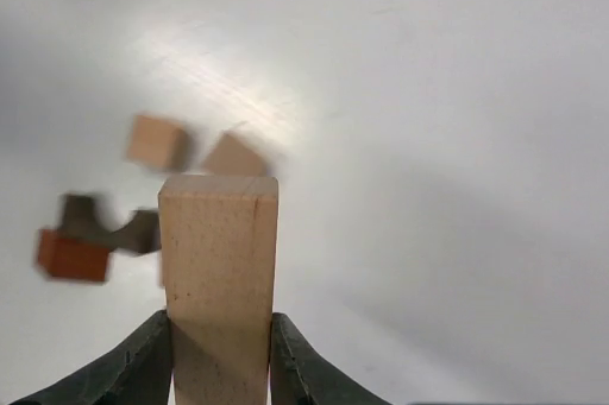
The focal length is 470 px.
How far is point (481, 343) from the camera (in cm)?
29.4
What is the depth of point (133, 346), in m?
0.112
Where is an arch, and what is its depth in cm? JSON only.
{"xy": [81, 216], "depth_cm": 30.6}
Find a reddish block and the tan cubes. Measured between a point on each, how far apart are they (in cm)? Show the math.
Reddish block: pixel (71, 254), depth ≈ 31.4 cm
Tan cubes: pixel (159, 140), depth ≈ 28.5 cm
Difference across the image ≈ 9.4 cm
Depth difference = 31.4 − 28.5 = 2.9 cm
Distance = √(difference across the image² + depth difference²) = √(9.4² + 2.9²) = 9.8 cm
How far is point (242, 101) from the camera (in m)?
0.302
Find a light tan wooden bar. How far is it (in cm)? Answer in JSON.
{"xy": [219, 238], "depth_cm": 12.2}
